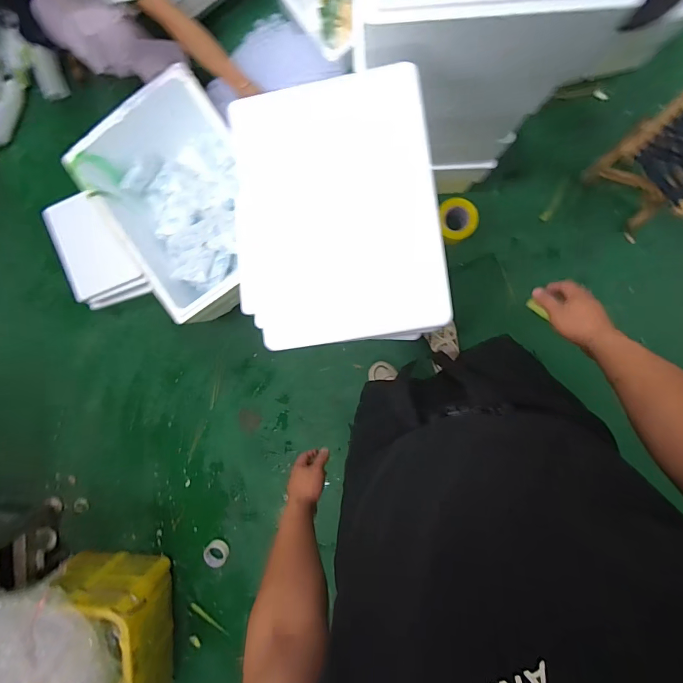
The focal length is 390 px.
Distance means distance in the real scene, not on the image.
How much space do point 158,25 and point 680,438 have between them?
1414mm

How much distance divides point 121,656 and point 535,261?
6.216 ft

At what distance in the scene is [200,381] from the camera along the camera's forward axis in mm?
1480

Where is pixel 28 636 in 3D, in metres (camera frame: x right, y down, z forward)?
(-0.900, 0.850, 1.115)

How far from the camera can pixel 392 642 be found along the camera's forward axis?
0.298m

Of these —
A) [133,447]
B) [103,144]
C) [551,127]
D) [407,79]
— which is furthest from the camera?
[133,447]

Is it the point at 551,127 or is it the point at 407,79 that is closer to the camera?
the point at 407,79

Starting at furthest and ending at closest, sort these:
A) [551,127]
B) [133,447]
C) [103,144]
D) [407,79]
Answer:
[133,447]
[551,127]
[103,144]
[407,79]

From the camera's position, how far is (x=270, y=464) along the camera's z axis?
149.0 centimetres

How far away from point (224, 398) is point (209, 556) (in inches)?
24.35

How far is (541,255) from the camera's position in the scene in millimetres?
1408

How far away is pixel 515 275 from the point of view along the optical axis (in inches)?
56.94

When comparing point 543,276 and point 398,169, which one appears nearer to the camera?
point 398,169

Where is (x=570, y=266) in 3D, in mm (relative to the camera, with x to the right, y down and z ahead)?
(822, -267, 1401)

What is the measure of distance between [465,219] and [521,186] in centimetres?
27.1

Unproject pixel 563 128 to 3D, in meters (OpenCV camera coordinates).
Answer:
(0.760, -0.727, 1.342)

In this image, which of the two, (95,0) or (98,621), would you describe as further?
(98,621)

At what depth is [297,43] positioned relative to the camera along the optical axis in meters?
1.293

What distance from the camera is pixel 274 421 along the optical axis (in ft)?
4.821

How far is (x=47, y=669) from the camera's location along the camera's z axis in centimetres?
111.0

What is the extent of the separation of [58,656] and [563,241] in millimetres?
2046

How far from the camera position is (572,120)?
1341 millimetres

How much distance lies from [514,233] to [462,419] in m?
1.172
